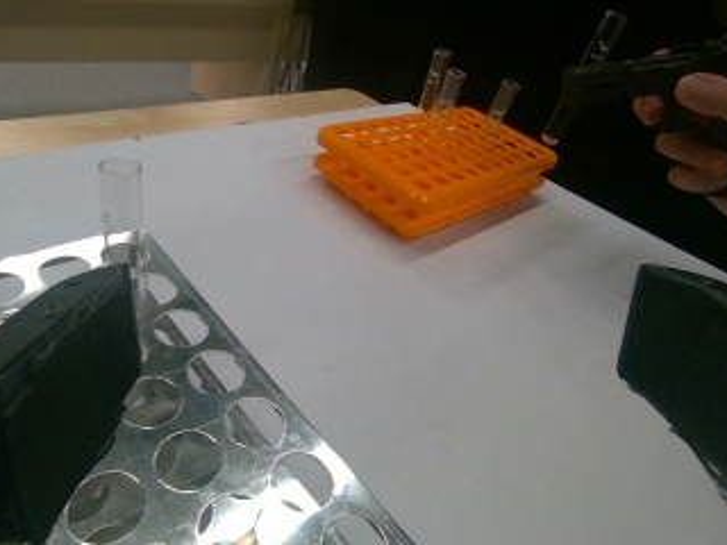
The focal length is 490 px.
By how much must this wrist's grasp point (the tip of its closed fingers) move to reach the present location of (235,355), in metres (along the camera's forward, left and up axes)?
(0.061, 0.047, -0.028)

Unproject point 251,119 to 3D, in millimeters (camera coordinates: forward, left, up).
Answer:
(568, 132, 180)

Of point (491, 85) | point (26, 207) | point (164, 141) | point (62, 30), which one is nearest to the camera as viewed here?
point (26, 207)

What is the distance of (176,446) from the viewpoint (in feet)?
0.460

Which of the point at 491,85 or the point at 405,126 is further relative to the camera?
the point at 491,85

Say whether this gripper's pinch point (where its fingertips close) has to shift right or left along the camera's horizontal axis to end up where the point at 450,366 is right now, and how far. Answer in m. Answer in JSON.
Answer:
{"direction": "right", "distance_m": 0.051}

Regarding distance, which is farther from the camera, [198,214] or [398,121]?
[398,121]

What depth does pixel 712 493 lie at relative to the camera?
28.6cm

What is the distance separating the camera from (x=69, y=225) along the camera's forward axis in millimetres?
308

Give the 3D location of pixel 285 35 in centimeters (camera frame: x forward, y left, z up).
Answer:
(175.6, 28.5, 85.7)

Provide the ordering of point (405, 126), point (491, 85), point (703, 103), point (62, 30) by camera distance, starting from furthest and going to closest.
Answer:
point (62, 30), point (491, 85), point (405, 126), point (703, 103)

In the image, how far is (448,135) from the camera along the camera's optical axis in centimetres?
48.7

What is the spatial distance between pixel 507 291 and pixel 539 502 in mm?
173

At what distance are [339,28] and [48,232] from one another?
53.23 inches

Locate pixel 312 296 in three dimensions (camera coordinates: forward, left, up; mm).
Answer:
(322, 34, -16)

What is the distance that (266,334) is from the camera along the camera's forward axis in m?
0.284

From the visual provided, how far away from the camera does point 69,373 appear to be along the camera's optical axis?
67 millimetres

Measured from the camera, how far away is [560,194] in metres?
0.568

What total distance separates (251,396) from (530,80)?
3.825ft

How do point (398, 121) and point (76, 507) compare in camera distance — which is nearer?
point (76, 507)

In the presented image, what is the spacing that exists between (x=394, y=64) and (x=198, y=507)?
1.428m

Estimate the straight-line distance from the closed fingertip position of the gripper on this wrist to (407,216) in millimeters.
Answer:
289

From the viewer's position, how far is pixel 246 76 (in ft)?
6.281

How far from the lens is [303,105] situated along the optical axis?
641 millimetres

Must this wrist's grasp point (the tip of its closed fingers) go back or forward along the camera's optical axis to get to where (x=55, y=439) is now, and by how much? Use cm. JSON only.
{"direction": "back", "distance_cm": 4.8}

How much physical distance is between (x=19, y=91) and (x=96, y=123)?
1.787 metres

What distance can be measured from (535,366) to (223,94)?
2.038m
